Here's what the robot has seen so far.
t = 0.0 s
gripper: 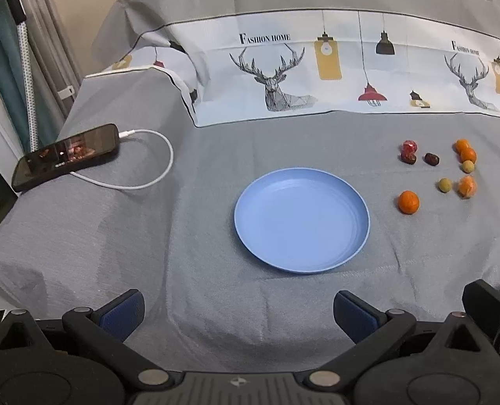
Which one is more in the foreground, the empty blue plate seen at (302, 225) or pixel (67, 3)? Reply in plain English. The empty blue plate seen at (302, 225), I think.
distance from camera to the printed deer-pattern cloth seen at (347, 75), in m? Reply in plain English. Approximately 0.685 m.
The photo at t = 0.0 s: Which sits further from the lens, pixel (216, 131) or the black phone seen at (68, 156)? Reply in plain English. I'd go with pixel (216, 131).
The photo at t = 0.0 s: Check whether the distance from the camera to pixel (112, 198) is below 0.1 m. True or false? false
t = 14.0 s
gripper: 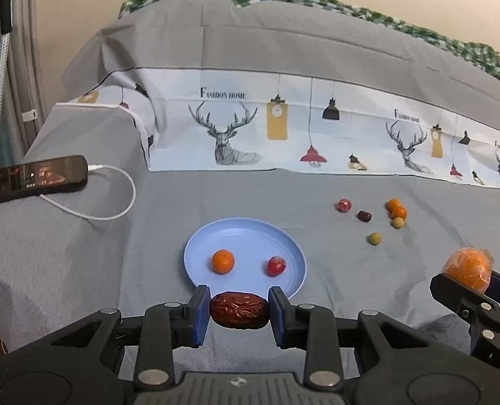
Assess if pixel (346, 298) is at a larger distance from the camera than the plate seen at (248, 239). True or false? false
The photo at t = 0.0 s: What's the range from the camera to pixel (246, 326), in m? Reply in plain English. Its depth is about 0.343 m.
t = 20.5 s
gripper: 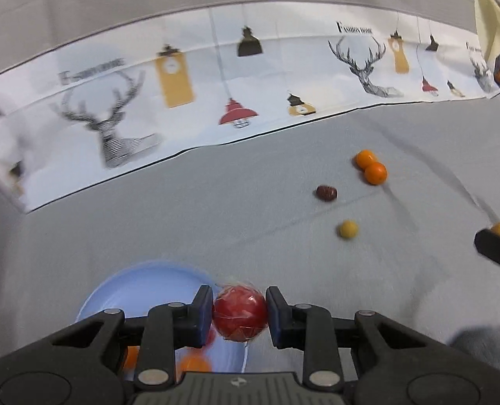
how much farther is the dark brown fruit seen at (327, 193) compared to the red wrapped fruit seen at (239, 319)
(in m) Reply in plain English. 0.303 m, approximately.
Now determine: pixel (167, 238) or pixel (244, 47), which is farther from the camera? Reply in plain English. Pixel (244, 47) is farther.
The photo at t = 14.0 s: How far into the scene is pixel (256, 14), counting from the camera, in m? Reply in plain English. I'd estimate 0.699 m.
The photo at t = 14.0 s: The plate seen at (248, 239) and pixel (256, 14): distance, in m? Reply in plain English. Straight line: 0.627 m.
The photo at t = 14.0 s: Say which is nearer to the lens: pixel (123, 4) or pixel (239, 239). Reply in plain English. I'd say pixel (239, 239).
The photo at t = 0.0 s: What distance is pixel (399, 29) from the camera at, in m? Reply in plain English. It's about 0.613 m away.
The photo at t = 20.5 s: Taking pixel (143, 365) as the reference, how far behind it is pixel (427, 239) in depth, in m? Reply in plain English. Pixel (427, 239) is farther by 0.312 m.
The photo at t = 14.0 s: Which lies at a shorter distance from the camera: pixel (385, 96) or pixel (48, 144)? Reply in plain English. Pixel (48, 144) is the nearer one.
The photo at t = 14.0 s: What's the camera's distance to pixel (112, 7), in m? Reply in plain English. Around 0.727 m.
